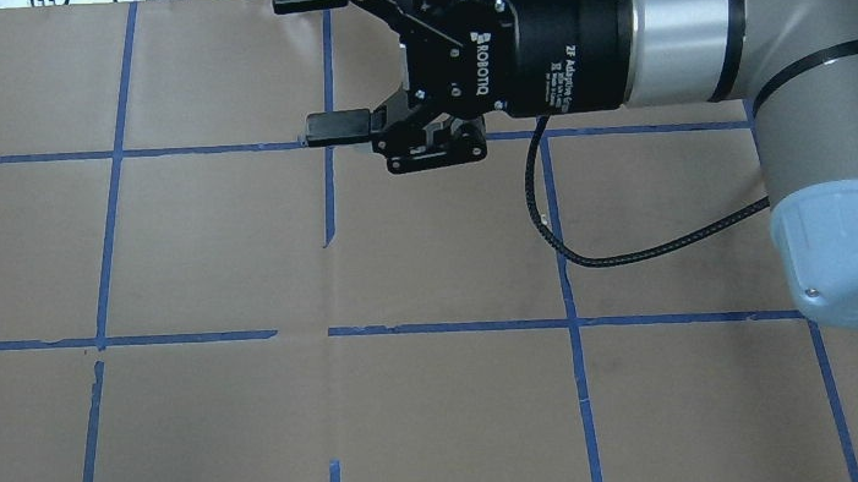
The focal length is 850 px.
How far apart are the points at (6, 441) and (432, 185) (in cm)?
52.6
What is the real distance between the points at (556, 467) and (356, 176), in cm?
38.3
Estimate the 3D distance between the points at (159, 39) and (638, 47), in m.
0.772
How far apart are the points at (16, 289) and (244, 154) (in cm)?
29.6
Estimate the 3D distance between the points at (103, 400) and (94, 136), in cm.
33.3
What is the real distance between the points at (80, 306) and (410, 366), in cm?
35.7
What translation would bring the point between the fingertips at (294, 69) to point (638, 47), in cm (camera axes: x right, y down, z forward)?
16.7, 0.8, -5.8
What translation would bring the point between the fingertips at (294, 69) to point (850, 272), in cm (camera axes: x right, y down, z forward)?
23.2, 12.2, -11.6
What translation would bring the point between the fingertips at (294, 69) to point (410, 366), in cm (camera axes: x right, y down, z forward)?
10.8, 17.3, 39.3
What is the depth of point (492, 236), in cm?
91.9
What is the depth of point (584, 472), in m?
0.807
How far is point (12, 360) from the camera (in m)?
0.891
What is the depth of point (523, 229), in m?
0.922
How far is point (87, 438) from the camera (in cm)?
85.1
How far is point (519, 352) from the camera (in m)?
0.864
